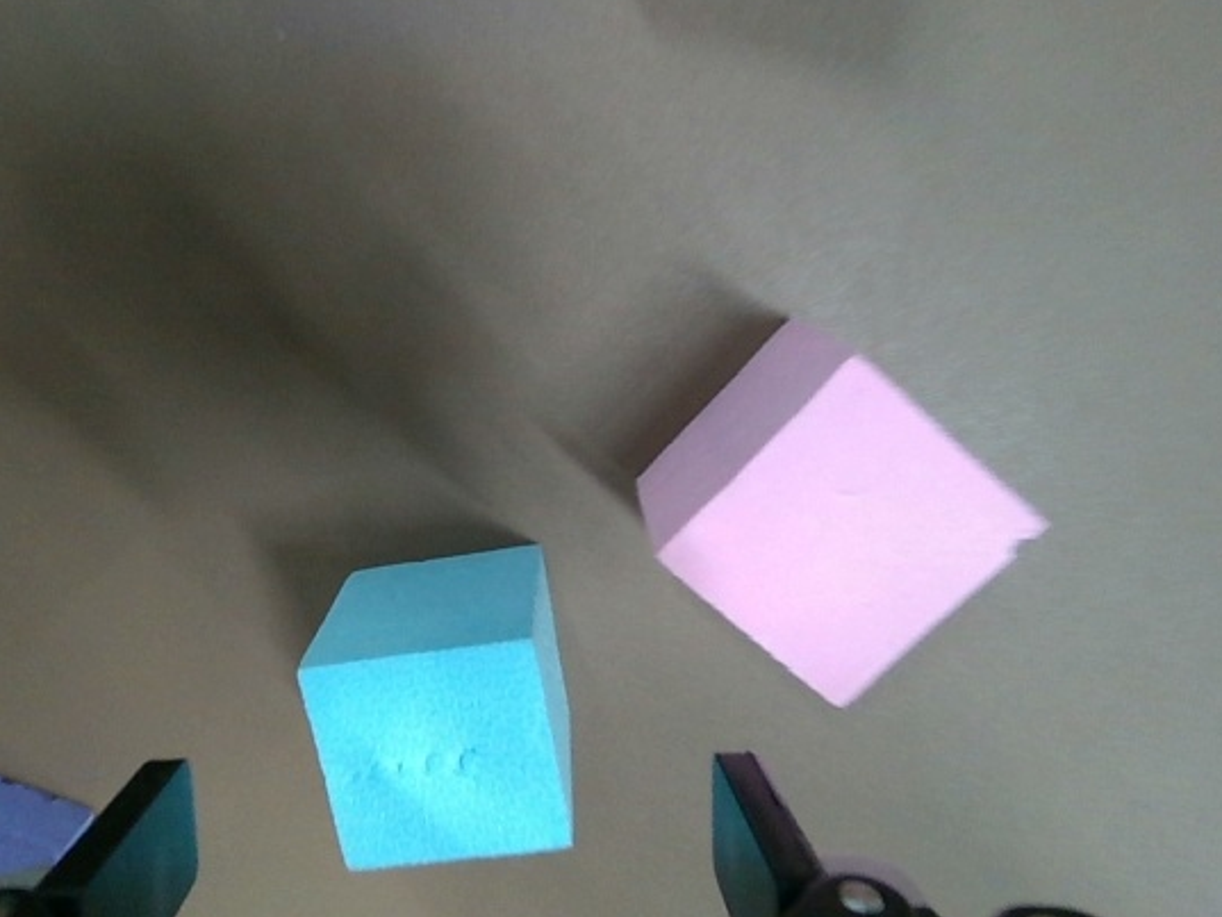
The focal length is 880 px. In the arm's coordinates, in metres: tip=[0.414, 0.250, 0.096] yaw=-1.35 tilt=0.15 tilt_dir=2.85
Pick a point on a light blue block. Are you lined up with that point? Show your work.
Light blue block: at (442, 708)
Going straight down, the gripper lands at: (478, 654)
Gap right in the image ≈ -0.010 m
Gap up in the image ≈ -0.015 m
Image right, in the arm's axes = (cos(yaw), sin(yaw)) = (cos(-1.35), sin(-1.35)) = (0.219, -0.976)
Image up, in the arm's axes = (-sin(yaw), cos(yaw)) = (0.976, 0.219)
Move = gap right × image right + gap up × image up = -0.010 × (0.219, -0.976) + (-0.015) × (0.976, 0.219) = (-0.017, 0.006) m
New position = tip + move = (0.414, 0.250) + (-0.017, 0.006) = (0.397, 0.256) m
Length of the move = √((-0.017)² + 0.006²) = 0.018 m
Lined up (within 0.02 m)? 0.018 < 0.02, so yes
